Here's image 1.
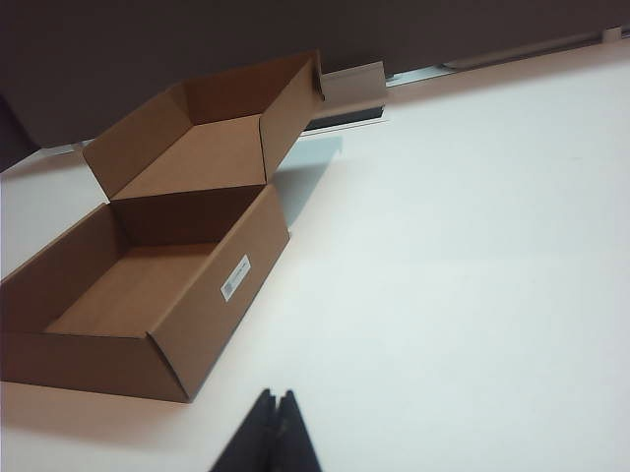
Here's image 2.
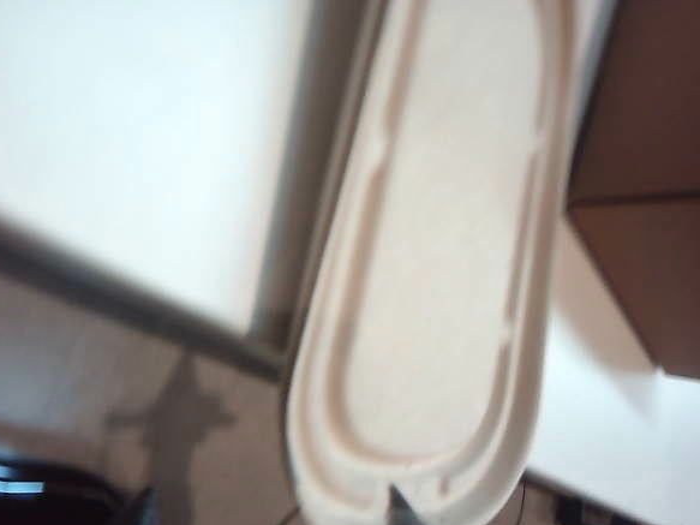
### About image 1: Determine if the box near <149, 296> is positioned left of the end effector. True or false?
True

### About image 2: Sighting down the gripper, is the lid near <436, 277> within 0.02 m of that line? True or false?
False

